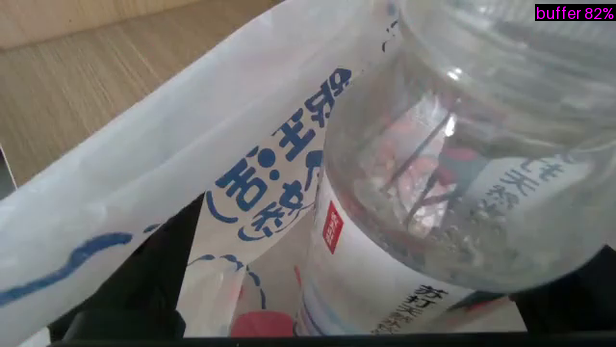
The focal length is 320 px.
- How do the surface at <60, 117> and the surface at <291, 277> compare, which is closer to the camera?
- the surface at <291, 277>
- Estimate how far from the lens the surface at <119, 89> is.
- 26.4 centimeters
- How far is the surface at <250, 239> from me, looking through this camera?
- 17.0 centimeters
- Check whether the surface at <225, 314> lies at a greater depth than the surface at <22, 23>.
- no
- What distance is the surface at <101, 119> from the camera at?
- 24.3 centimeters
